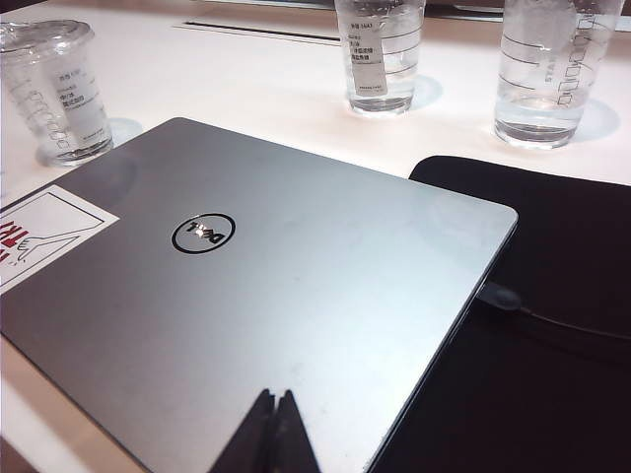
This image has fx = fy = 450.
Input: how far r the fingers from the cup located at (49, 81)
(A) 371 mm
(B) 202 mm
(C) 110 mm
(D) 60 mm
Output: (A) 371 mm
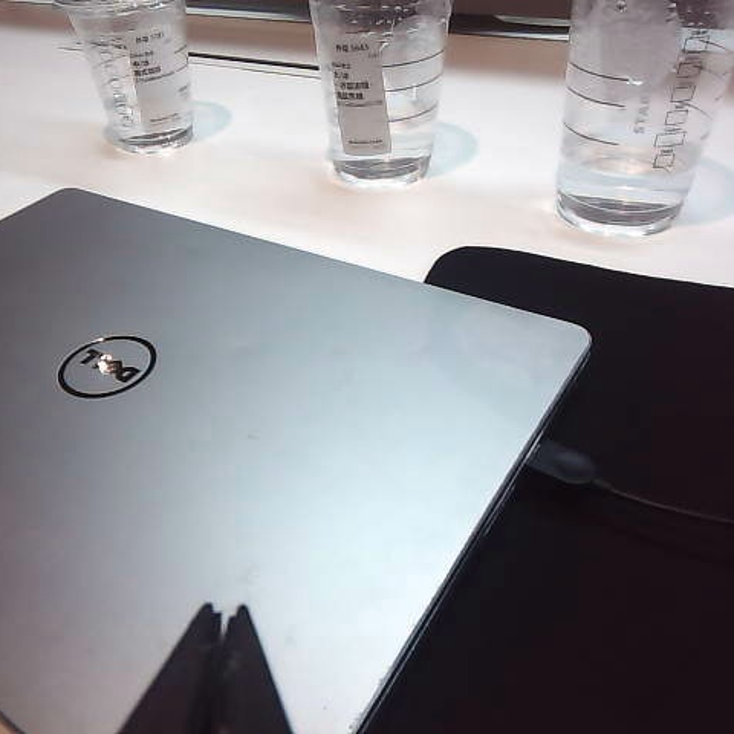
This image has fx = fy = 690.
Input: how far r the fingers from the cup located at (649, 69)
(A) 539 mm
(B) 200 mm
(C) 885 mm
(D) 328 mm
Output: (D) 328 mm
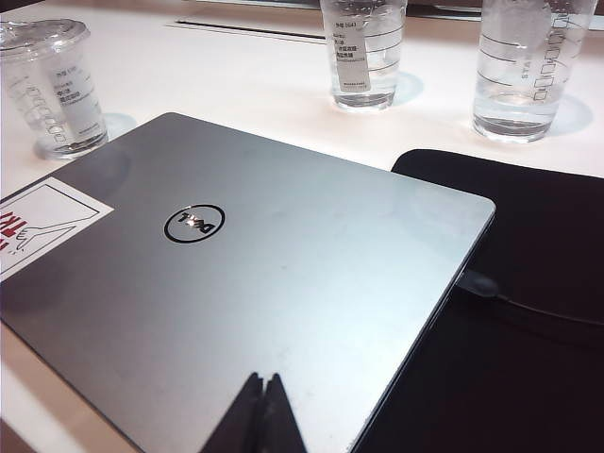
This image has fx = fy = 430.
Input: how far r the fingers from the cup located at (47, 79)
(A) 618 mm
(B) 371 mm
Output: (B) 371 mm
